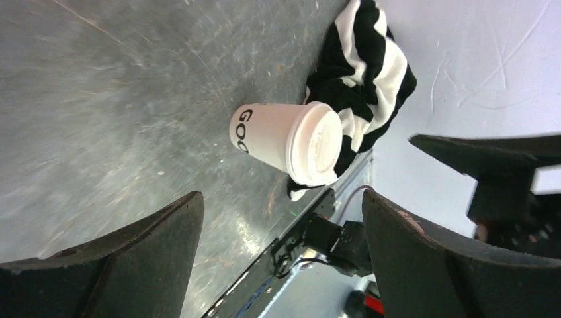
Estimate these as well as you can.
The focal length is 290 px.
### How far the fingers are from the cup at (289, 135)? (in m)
0.135 m

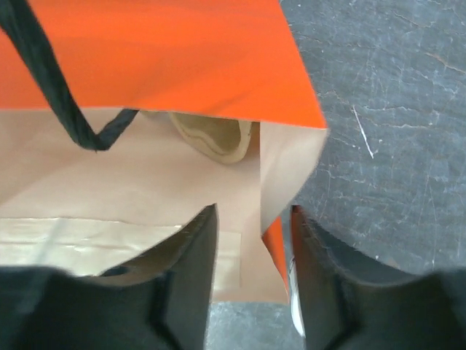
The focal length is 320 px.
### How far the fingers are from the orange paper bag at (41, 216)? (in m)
0.313 m

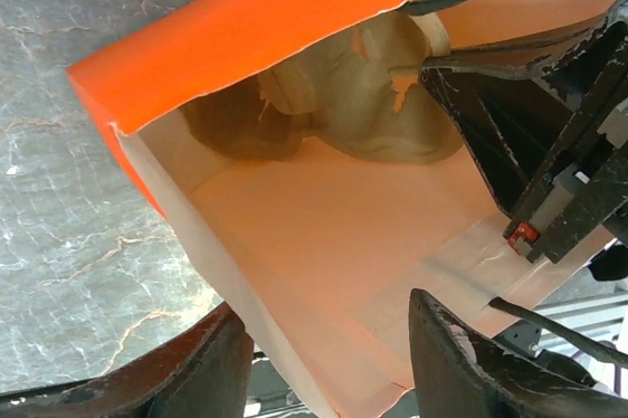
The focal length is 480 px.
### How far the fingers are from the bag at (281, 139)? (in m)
0.188 m

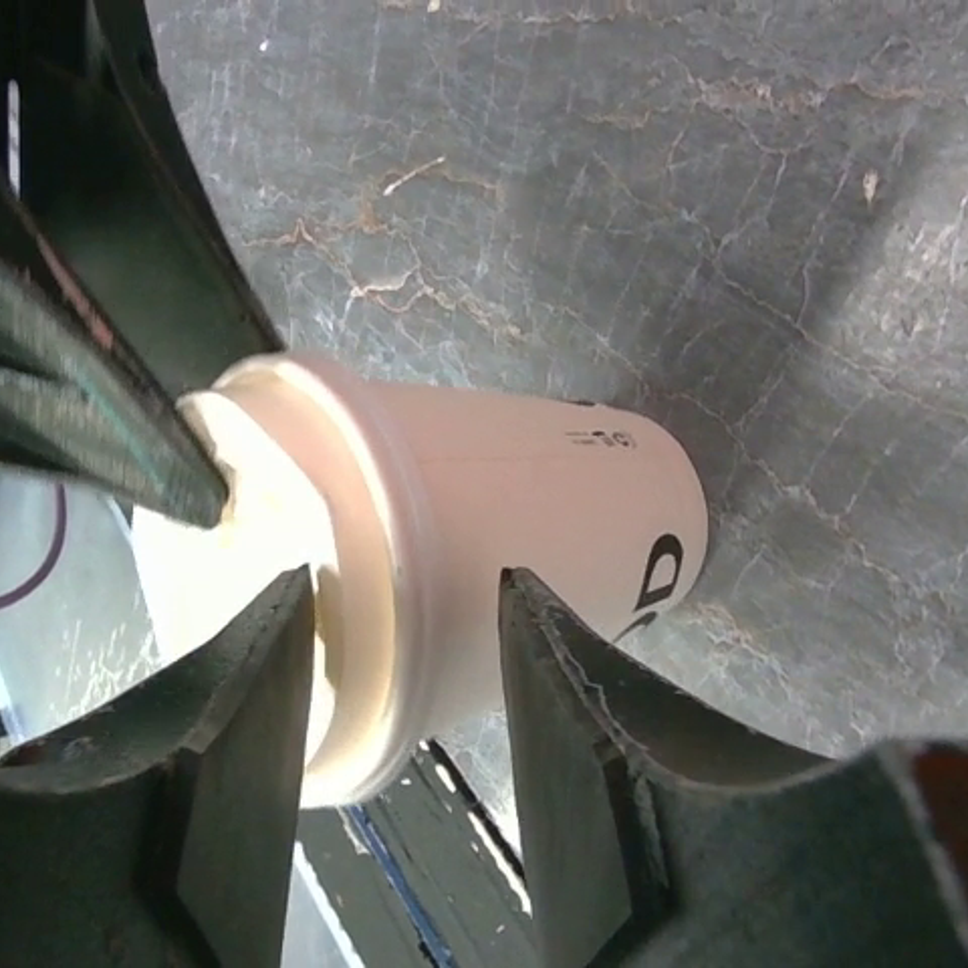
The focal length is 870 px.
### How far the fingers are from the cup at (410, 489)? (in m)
0.017 m

